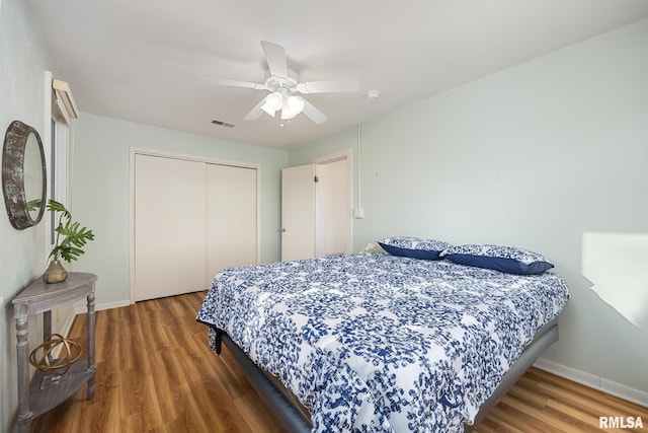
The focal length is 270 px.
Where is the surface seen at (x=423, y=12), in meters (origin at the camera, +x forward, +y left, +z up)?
(1.57, -0.58, 1.18)

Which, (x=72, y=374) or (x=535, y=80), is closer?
(x=72, y=374)

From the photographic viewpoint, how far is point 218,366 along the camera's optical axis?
6.67 ft

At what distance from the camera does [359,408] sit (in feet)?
2.55

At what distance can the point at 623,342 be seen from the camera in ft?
5.58

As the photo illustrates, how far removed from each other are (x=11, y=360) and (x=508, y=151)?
338cm

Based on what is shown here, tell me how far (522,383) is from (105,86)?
13.4 ft

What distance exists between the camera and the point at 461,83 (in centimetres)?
242

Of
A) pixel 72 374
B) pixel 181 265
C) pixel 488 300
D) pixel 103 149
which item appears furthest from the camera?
pixel 181 265

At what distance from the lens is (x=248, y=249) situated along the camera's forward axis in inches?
175

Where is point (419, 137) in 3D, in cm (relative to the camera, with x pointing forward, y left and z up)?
(280, -99, 82)

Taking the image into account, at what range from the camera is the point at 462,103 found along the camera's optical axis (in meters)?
2.46

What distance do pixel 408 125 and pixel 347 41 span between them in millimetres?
1331

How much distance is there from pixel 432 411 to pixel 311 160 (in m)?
3.80

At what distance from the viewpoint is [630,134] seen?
168 centimetres

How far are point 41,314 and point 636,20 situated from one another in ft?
13.8

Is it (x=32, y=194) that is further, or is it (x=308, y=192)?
(x=308, y=192)

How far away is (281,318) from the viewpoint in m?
1.18

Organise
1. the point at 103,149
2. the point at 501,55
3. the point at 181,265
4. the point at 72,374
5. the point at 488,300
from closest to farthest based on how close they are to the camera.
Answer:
the point at 488,300 → the point at 72,374 → the point at 501,55 → the point at 103,149 → the point at 181,265

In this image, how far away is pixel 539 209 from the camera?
2.02 m

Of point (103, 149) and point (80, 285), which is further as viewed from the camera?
point (103, 149)

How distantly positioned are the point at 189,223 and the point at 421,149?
10.5 ft

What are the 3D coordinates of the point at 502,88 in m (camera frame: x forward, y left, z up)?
(2.21, -1.45, 1.04)
